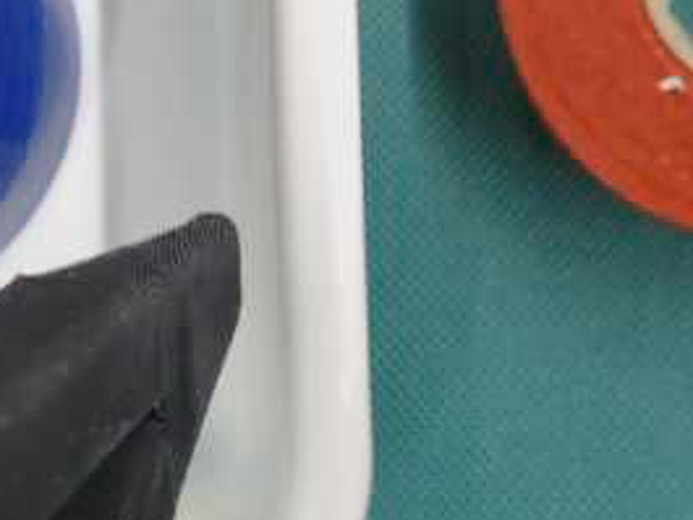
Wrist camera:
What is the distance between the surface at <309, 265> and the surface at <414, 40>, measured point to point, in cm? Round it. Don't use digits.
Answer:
Five centimetres.
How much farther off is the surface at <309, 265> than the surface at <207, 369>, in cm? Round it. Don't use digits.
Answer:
Three centimetres.
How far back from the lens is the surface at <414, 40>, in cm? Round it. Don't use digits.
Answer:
Twenty-four centimetres.
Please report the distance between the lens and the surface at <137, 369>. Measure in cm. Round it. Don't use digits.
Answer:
Fourteen centimetres.
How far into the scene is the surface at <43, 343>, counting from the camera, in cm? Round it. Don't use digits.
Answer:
Twelve centimetres.
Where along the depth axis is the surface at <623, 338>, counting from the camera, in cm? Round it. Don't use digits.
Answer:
Twenty-four centimetres.
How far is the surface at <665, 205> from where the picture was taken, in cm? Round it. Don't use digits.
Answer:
Twenty-two centimetres.
